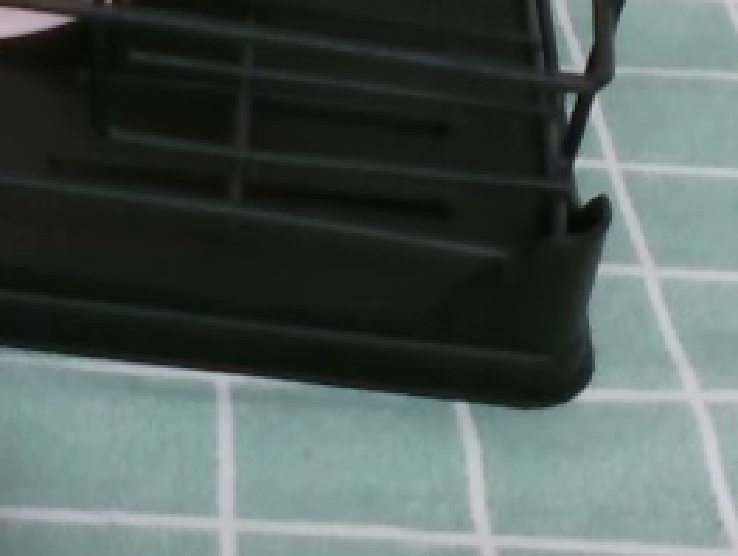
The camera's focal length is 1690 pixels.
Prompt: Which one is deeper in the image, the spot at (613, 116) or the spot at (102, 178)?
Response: The spot at (613, 116)

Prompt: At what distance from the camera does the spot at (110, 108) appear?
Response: 15 inches

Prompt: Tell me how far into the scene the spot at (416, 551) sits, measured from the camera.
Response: 13 inches

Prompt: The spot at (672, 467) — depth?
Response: 14 inches

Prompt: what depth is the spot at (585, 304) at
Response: 14 inches

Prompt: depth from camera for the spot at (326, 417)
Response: 14 inches

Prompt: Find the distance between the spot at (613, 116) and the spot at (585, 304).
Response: 4 inches

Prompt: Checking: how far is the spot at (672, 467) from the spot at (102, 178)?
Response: 5 inches

